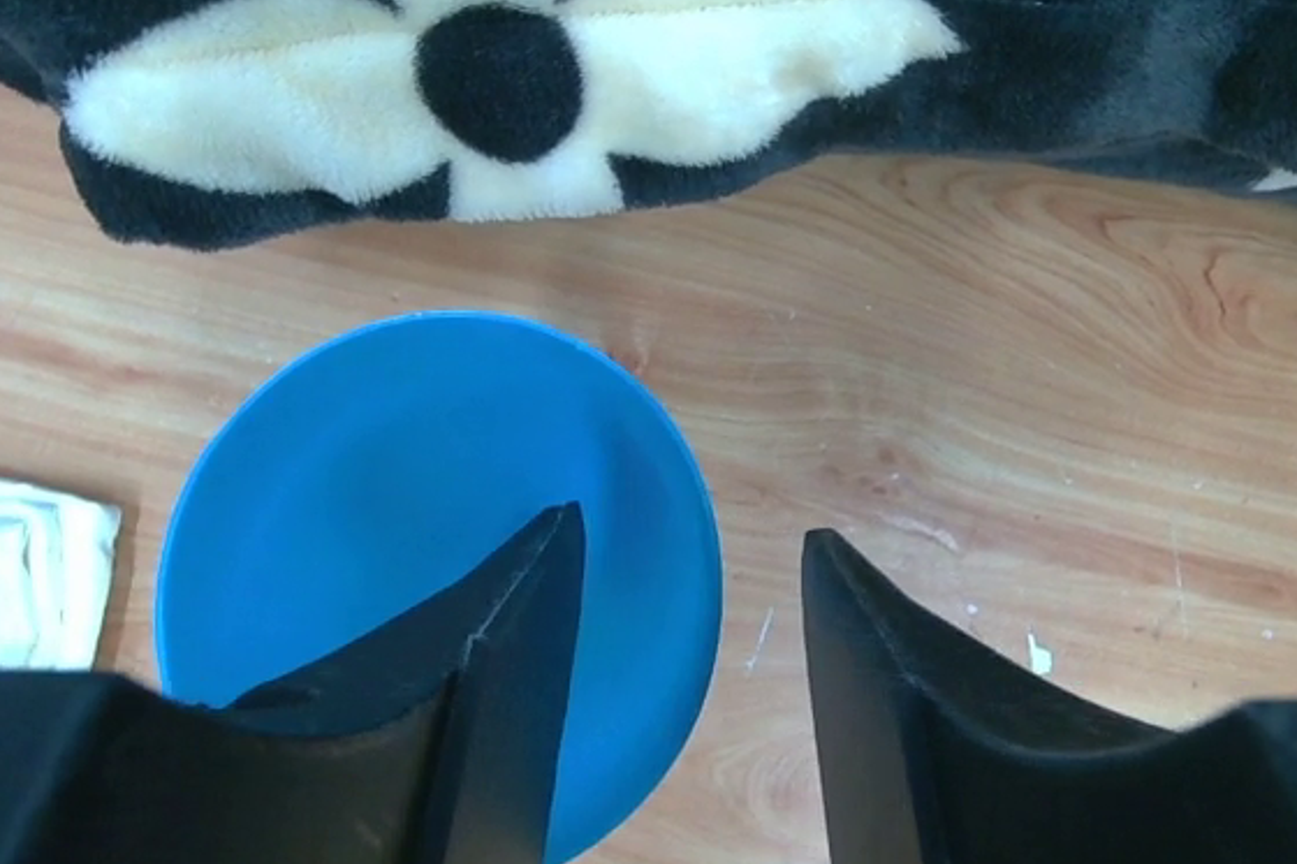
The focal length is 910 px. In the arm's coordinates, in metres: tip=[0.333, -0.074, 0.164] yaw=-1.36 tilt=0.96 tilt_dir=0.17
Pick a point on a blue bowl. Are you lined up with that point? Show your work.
Blue bowl: pixel (323, 520)
Where the gripper would land if lowered straight down: (668, 526)
Gap right in the image ≈ -0.066 m
Gap up in the image ≈ 0.002 m
Image right, in the arm's axes = (cos(yaw), sin(yaw)) = (cos(-1.36), sin(-1.36)) = (0.209, -0.978)
Image up, in the arm's axes = (-sin(yaw), cos(yaw)) = (0.978, 0.209)
Move = gap right * image right + gap up * image up = -0.066 * (0.209, -0.978) + 0.002 * (0.978, 0.209) = (-0.012, 0.065) m
New position = tip + move = (0.333, -0.074) + (-0.012, 0.065) = (0.321, -0.009) m
Distance to move = sqrt((-0.012)^2 + 0.065^2) = 0.066 m
Lined up (within 0.02 m)? 0.066 >= 0.02, so no
